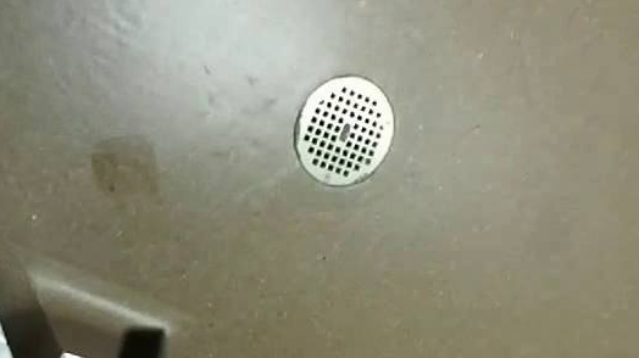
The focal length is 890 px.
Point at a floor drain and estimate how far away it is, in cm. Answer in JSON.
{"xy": [343, 130], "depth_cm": 110.4}
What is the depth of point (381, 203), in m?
1.157
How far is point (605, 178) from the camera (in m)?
1.278
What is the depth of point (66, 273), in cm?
103.6
